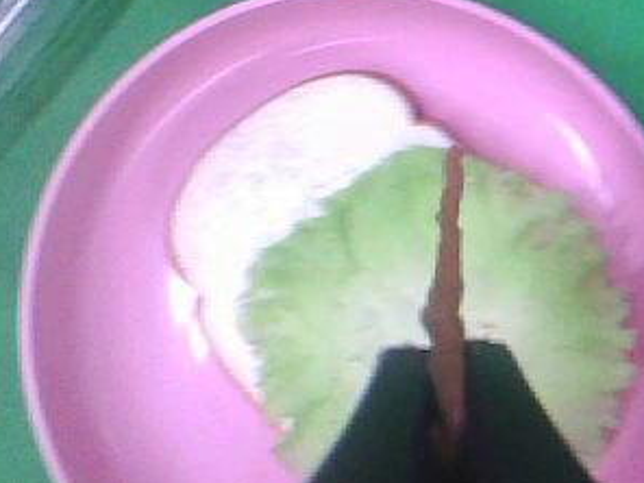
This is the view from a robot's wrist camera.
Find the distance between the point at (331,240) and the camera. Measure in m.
0.329 metres
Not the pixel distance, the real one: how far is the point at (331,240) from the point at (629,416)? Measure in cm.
10.6 centimetres
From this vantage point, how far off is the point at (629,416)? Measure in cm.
33.2 centimetres
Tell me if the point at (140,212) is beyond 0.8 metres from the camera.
No
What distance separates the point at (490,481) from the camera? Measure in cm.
9.0 centimetres
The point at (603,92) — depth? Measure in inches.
12.4 inches
